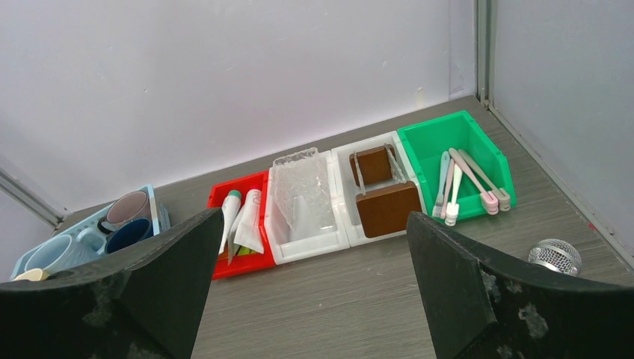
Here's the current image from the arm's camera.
1. I need to know whether the brown block located at (386, 205) is less than 200 mm from the hand's fingertips. (Y/N)
N
